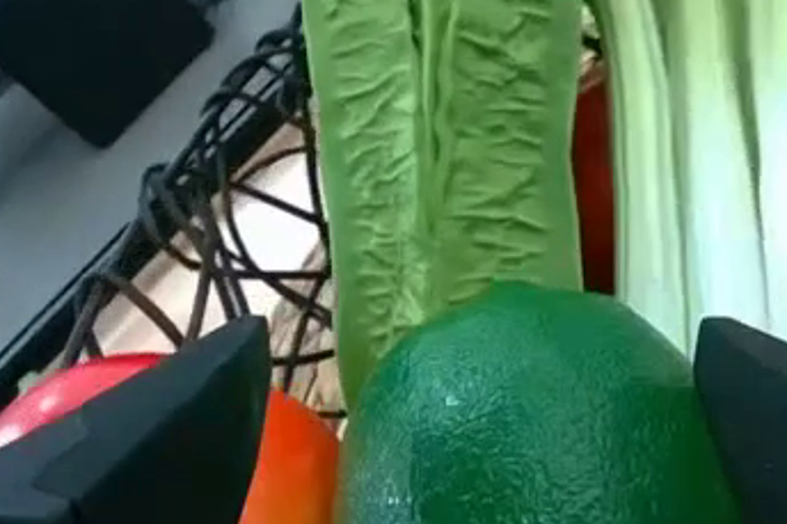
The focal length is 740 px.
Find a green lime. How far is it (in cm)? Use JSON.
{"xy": [538, 467], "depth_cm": 10.0}
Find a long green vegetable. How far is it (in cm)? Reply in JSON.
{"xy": [435, 56], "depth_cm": 16.6}
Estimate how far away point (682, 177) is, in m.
0.16
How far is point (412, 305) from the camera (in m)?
0.16
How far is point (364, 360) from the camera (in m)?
0.17
